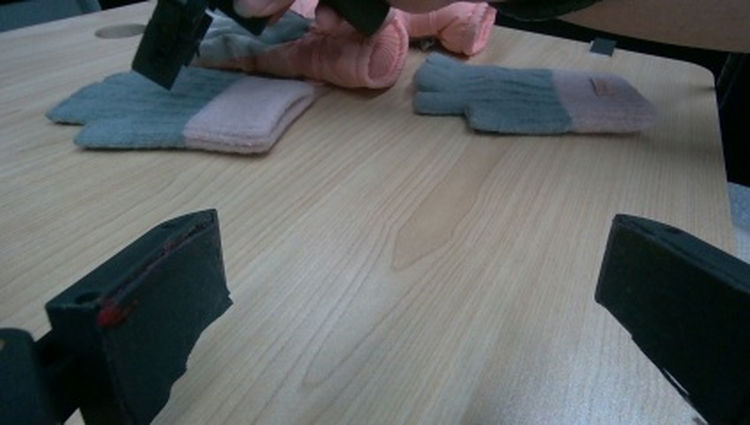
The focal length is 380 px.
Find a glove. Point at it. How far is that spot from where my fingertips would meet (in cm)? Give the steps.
Where the fingertips would meet: at (409, 234), depth ≈ 11.2 cm
Glove: at (512, 101), depth ≈ 26.4 cm
Forward = object depth - fingertip depth = 26.4 - 11.2 = 15.2 cm
Right of the fingertips ≈ 8.6 cm
Down from the fingertips ≈ -8.3 cm
Straight-line distance = √(forward² + right² + down²) = √(15.2² + 8.6² + (-8.3)²) = 19.3 cm
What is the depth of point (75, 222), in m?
0.177
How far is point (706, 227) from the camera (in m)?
0.186
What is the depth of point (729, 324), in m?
0.061
